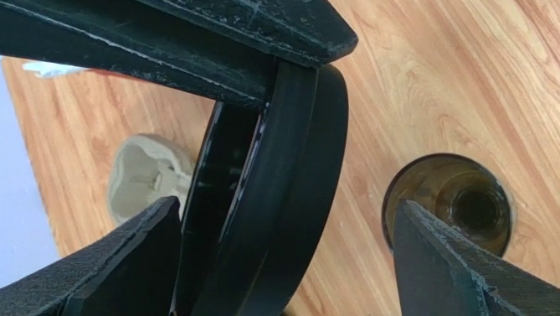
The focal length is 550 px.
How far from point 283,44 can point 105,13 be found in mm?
32

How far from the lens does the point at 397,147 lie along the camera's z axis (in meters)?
0.483

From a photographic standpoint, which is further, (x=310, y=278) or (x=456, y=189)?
(x=310, y=278)

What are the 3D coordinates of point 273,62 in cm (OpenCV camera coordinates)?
(-0.1, -1.9, 10.8)

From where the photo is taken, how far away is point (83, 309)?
0.260 ft

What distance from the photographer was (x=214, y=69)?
0.339ft

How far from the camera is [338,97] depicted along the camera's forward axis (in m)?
0.106

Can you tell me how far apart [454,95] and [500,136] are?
5.1 centimetres

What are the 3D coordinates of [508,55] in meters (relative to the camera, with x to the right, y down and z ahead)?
(0.184, -0.082, 0.432)

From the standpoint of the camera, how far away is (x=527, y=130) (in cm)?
42.2

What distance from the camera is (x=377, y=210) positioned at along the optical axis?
19.31 inches

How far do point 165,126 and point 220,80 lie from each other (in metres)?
0.552

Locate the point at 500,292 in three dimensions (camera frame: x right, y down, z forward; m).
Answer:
(0.035, 0.021, 0.084)

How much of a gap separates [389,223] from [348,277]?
13.9cm

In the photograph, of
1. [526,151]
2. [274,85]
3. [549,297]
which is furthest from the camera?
[526,151]

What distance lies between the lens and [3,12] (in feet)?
0.297

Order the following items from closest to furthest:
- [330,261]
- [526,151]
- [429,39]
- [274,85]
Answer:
1. [274,85]
2. [526,151]
3. [429,39]
4. [330,261]

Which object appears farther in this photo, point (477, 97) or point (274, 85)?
point (477, 97)

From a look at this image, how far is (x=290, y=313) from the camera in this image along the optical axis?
54.0 centimetres

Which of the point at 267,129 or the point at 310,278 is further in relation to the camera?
the point at 310,278

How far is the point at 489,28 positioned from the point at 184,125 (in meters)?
0.343

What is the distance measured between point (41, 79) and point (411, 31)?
549 millimetres

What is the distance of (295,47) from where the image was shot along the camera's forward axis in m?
0.102
